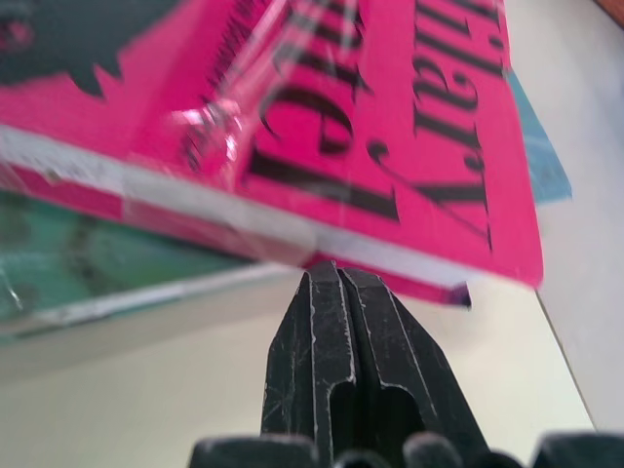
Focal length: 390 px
camera depth of the spot at (35,55) (meters):
0.08
distance from camera to the spot at (98,199) (meters):
0.09
depth order the spot at (496,102) vs the spot at (167,290) - farther:
spot at (496,102)
range the spot at (507,61) to the spot at (591,409) (meters):
0.16
larger camera distance the spot at (410,28) or the spot at (591,409):
spot at (591,409)
measured distance the spot at (410,28) to the spot at (496,102) (meters):
0.04
